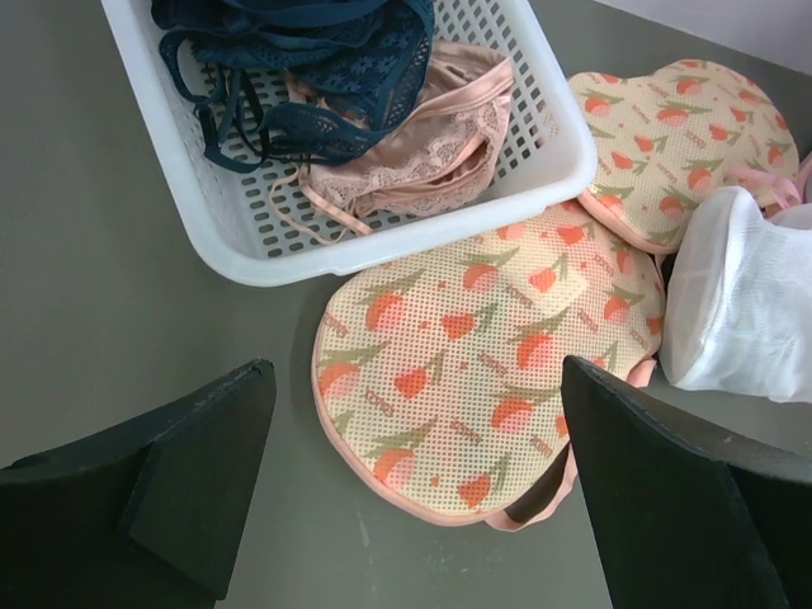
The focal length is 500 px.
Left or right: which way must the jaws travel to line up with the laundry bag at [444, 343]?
Right.
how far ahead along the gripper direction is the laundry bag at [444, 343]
11.2 cm.
